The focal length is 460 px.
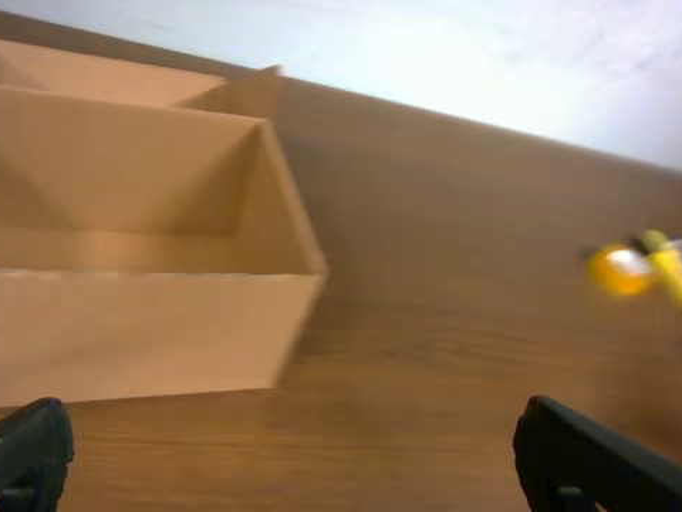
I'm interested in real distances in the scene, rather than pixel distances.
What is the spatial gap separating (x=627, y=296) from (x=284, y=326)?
0.404 metres

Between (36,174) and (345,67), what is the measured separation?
0.437 m

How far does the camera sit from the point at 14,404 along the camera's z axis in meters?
0.213

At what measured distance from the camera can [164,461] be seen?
0.726ft

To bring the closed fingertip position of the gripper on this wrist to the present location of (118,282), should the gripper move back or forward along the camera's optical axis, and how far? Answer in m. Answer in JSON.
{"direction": "forward", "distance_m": 0.080}

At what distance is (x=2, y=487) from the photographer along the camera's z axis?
69 millimetres

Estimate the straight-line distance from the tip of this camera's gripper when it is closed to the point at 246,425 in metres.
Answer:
0.171

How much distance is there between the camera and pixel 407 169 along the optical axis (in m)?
0.520

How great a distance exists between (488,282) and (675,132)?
22.66 inches

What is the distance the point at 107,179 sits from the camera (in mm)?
280

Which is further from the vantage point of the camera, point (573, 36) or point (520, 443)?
point (573, 36)

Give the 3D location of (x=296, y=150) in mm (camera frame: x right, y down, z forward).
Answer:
(-47, -108, 472)

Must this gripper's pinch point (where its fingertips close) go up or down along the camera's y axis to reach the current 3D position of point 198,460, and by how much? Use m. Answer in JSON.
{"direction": "down", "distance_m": 0.070}

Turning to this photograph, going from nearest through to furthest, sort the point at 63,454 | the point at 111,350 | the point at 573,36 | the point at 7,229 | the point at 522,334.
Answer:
1. the point at 63,454
2. the point at 111,350
3. the point at 7,229
4. the point at 522,334
5. the point at 573,36

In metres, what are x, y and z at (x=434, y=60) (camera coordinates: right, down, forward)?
(0.121, -0.257, 0.618)

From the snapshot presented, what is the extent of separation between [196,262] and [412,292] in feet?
0.559

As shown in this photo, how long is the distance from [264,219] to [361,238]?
14.3 cm

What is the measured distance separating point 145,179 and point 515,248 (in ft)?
1.172

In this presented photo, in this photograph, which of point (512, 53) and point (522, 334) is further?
point (512, 53)

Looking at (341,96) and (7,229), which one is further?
(341,96)

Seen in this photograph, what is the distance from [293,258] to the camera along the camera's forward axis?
0.231 meters

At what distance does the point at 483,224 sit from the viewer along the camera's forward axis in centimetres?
49.2

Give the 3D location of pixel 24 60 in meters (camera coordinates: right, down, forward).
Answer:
(-0.243, -0.151, 0.332)

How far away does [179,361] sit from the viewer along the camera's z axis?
22.5 cm

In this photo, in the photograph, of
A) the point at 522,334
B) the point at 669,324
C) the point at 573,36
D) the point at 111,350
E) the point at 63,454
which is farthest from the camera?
the point at 573,36

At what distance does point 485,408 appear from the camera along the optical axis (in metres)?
0.317

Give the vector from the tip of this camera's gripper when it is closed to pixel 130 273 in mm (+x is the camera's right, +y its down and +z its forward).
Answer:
(-73, -27, 79)
